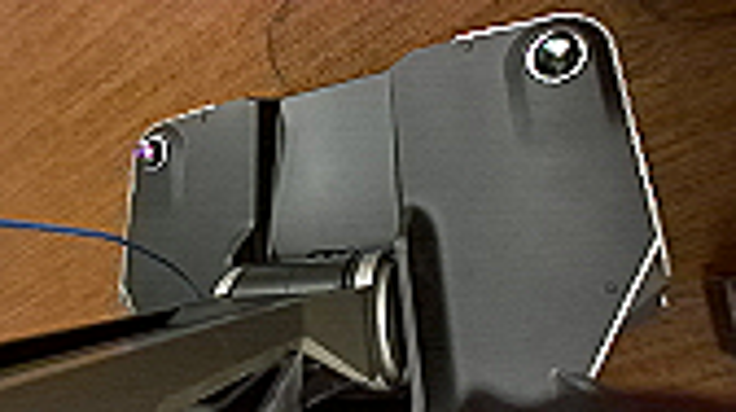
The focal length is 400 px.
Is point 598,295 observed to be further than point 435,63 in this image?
No

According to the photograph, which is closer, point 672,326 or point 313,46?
point 672,326

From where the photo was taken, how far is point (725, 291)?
1.634ft

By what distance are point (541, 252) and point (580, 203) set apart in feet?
0.196

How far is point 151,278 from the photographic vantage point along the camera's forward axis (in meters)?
0.553

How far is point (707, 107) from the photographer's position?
550mm

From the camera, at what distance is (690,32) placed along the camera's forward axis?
0.563 meters

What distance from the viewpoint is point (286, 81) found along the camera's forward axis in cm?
82.2

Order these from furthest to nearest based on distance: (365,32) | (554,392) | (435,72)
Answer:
(365,32), (435,72), (554,392)

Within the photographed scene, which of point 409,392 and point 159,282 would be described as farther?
point 159,282

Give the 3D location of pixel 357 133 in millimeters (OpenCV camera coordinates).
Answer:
(-13, -94, 514)

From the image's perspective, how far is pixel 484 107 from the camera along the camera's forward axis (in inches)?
16.84

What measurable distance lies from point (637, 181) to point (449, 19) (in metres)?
0.468

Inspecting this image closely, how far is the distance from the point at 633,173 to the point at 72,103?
121.9 cm

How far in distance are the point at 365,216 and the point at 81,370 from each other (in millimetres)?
361

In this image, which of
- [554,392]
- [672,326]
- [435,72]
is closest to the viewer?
[554,392]

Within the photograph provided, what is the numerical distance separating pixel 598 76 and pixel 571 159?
88mm

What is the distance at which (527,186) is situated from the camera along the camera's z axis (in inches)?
15.71

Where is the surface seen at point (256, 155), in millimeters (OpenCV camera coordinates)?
(-147, -67, 527)

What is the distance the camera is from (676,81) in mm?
562

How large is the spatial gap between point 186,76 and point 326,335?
2.727 ft

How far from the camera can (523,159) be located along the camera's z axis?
15.95 inches

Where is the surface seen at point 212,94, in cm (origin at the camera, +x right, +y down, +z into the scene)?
(-34.5, -25.0, 88.4)
